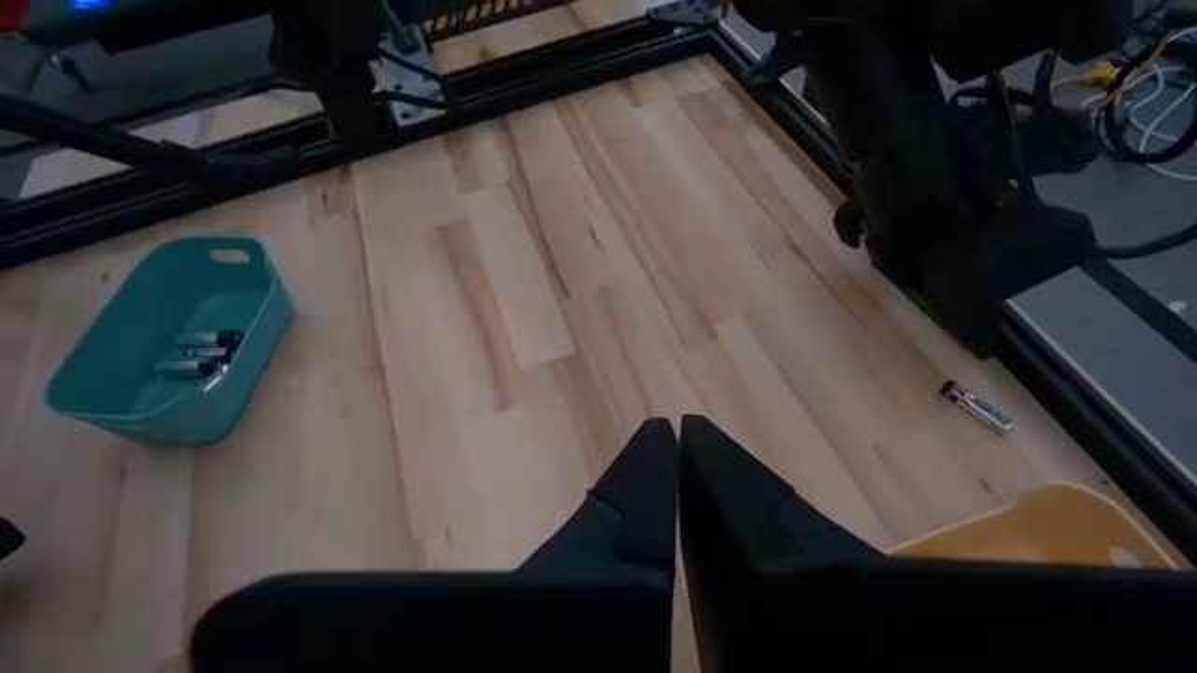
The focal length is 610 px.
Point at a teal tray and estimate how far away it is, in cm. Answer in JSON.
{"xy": [201, 286], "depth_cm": 48.2}
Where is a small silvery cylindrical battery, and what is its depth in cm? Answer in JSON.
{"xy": [954, 391], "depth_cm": 37.8}
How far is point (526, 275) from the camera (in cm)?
47.7
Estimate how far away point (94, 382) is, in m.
0.413
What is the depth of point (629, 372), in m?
0.415
